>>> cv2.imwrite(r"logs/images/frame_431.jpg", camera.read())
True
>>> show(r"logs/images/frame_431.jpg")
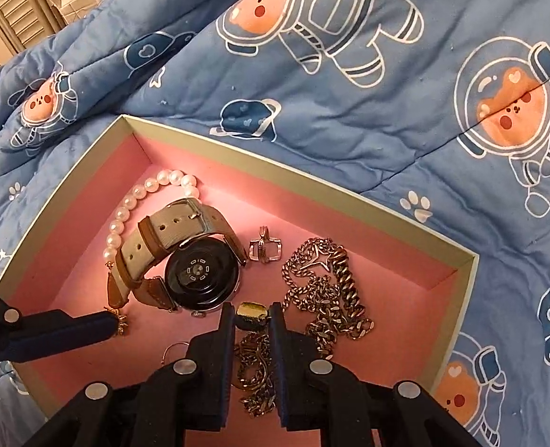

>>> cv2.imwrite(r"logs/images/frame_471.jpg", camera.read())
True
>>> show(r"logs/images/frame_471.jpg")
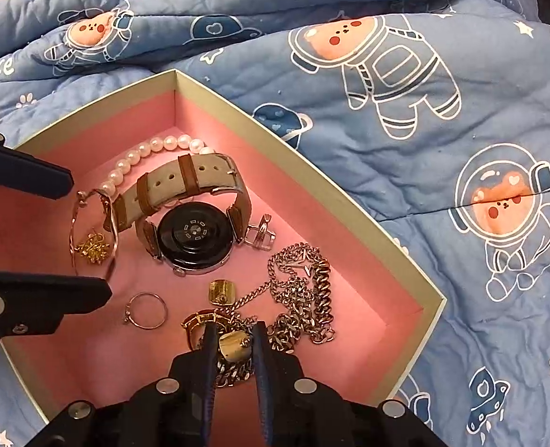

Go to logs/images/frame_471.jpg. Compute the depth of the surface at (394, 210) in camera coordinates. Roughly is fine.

7 inches

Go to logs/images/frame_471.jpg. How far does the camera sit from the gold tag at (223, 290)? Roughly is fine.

5 inches

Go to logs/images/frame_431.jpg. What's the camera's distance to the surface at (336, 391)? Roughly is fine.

3 inches

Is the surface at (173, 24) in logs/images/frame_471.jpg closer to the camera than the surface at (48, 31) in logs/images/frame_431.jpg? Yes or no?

Yes

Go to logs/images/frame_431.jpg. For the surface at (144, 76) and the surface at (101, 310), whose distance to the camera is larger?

The surface at (144, 76)

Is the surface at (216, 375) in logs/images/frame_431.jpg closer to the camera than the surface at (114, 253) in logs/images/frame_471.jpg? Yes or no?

Yes

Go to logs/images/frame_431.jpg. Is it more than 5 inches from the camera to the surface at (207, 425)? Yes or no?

No

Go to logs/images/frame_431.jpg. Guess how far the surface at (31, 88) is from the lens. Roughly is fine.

7 inches

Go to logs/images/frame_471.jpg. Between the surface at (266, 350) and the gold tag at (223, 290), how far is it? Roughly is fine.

2 inches

